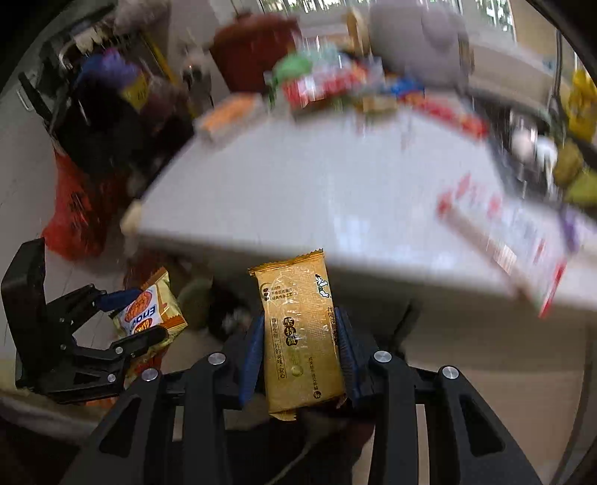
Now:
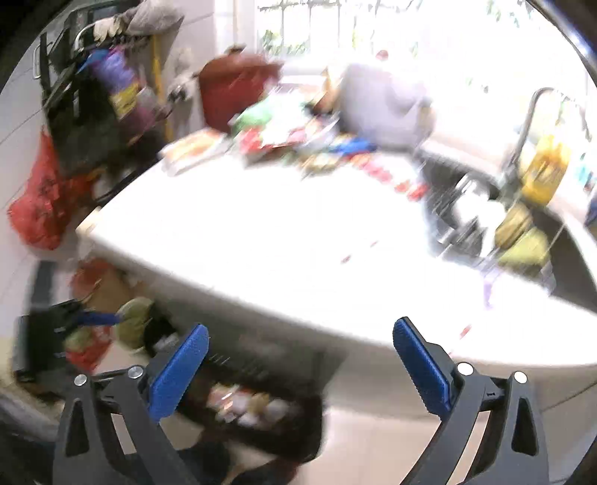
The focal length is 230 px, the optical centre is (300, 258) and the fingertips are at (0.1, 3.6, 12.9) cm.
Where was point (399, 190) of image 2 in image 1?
[466, 127]
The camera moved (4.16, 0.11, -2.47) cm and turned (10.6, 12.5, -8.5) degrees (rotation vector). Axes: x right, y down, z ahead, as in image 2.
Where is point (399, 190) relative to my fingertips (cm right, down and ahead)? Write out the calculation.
Same point in image 1: (466, 127)
Lens distortion: too large to triangulate
Estimated depth ~ 30.9 cm
Right of the camera ~ 14.7 cm
Down from the camera ~ -10.1 cm
From the fingertips = (right, down, depth) - fingertips = (14.7, -10.1, 30.9) - (0.1, 3.6, 12.9) = (14.6, -13.7, 18.0) cm
If I closed now, would that point be between the fingertips? no
